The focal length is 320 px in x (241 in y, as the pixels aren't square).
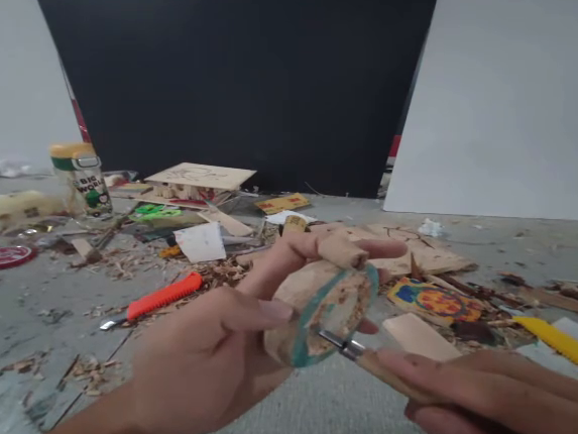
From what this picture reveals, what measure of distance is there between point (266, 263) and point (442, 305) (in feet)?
1.200

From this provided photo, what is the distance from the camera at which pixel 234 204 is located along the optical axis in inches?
32.26

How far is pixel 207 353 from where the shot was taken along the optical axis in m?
0.106

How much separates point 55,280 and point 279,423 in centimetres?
40.8

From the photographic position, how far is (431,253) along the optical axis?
56.2cm

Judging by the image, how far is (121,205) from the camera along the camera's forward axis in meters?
0.764

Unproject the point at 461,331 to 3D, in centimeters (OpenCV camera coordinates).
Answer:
(20.3, 18.0, 36.6)

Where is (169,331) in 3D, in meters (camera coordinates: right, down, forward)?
(-0.039, 0.050, 0.101)

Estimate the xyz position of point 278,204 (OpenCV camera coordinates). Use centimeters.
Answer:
(-2.5, -4.0, 78.4)

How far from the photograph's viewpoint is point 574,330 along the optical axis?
15.64 inches

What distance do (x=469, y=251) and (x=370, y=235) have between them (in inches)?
7.71

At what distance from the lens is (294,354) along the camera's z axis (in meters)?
0.125

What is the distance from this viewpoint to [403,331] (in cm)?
37.1

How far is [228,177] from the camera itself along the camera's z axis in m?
0.781

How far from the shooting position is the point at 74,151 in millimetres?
549
